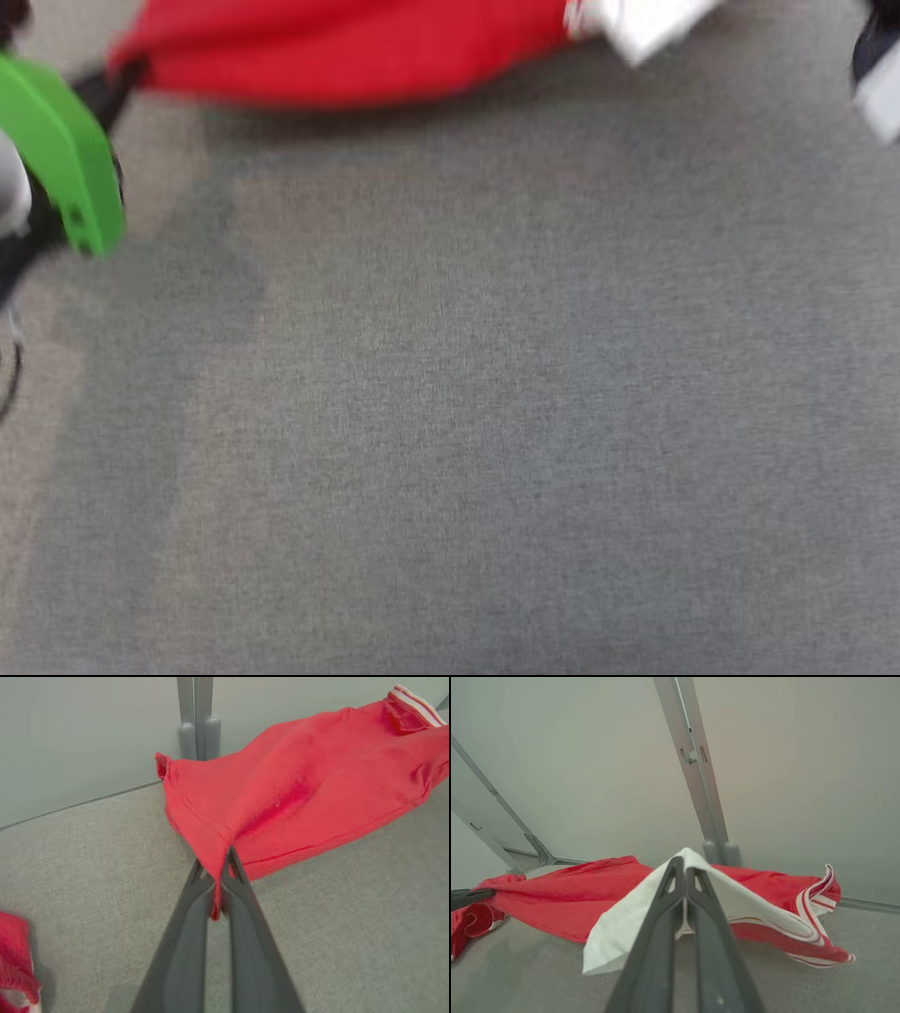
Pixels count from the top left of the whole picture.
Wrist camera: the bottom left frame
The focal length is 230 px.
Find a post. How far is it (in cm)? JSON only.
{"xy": [197, 718], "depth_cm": 49.9}
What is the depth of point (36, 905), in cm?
20.8
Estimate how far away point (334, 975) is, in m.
0.184
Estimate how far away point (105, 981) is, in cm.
17.8
